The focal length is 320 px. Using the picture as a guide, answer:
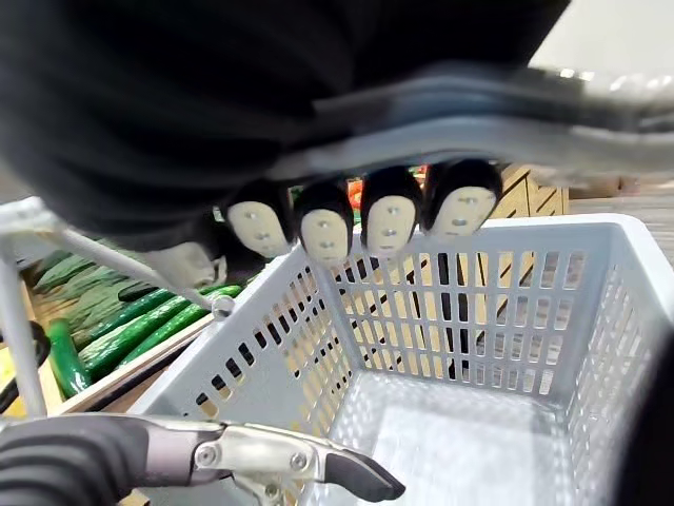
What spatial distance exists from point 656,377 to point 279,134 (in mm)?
193

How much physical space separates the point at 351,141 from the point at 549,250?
229mm

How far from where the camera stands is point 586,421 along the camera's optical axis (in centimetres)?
23.6

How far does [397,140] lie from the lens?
0.212ft

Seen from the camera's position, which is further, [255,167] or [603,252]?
[603,252]

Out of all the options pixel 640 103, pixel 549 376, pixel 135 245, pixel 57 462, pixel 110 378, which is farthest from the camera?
pixel 110 378

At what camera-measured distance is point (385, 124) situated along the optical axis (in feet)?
0.208

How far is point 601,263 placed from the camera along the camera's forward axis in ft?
0.712

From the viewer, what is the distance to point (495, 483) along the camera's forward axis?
10.75 inches

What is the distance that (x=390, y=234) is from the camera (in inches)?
3.50

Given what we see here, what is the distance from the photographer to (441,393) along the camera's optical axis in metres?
0.350

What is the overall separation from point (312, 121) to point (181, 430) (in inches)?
5.94

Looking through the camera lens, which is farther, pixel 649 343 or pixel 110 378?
pixel 110 378

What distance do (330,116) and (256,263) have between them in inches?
1.99

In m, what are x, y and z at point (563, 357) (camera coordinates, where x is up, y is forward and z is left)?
(-0.079, 0.274, -0.203)

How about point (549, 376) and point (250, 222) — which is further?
point (549, 376)

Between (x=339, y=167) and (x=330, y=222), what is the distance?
0.015 metres

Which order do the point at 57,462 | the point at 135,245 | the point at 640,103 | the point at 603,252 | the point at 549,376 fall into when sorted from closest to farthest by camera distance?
1. the point at 640,103
2. the point at 135,245
3. the point at 57,462
4. the point at 603,252
5. the point at 549,376

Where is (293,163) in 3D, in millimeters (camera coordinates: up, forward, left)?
(23, 71, 8)

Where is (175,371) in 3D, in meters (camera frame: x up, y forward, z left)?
(-0.065, 0.196, 0.094)

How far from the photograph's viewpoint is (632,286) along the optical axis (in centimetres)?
16.8

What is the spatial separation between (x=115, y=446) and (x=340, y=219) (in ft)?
0.464

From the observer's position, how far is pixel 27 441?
0.125 m
